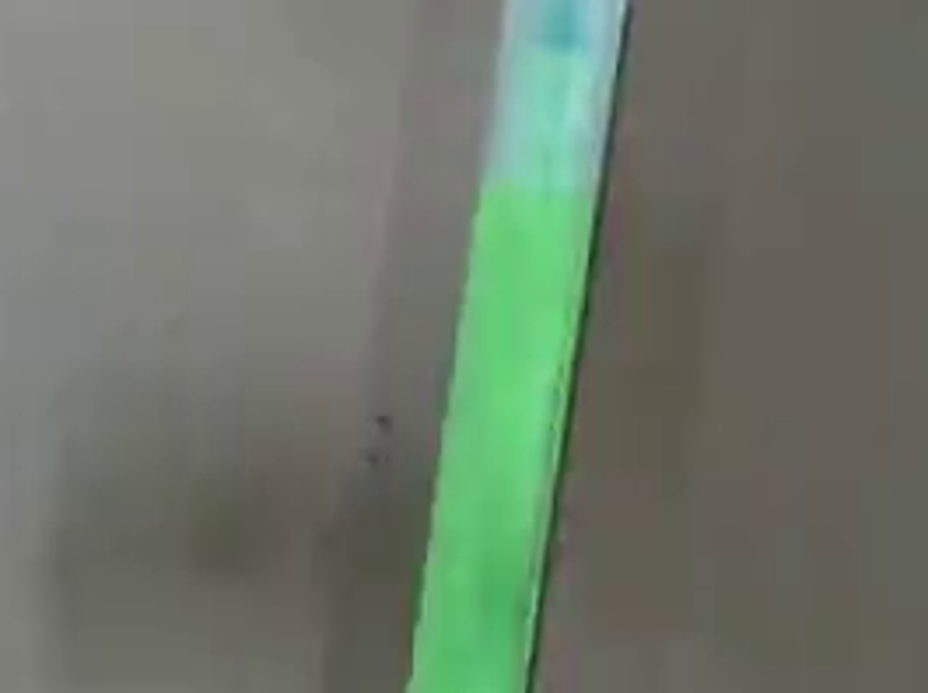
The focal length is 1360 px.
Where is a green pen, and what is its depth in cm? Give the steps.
Pixel: (509, 432)
Opposite edges: (441, 418), (566, 436)
Apparent span = sqrt((566 - 441)^2 + (436 - 418)^2) = 126 px
Real span: about 1.6 cm
Distance = focal length * real span / apparent span = 1360 * 1.6 / 126 = 17.3 cm
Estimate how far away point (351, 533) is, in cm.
17.8
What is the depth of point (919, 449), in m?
0.18
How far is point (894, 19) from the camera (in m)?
0.17
